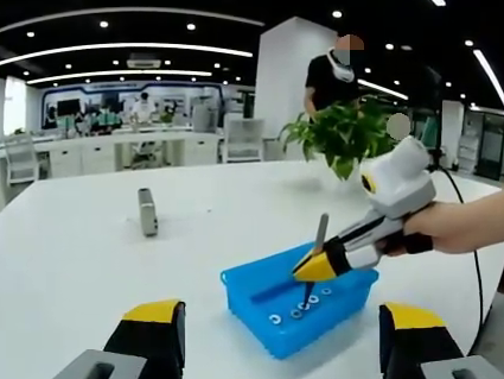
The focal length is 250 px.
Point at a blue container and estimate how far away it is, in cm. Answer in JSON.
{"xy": [262, 289], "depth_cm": 31.5}
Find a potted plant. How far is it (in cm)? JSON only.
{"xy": [346, 134], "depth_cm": 69.3}
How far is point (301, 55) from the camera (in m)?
2.96
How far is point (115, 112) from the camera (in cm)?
427.1
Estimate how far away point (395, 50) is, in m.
3.66
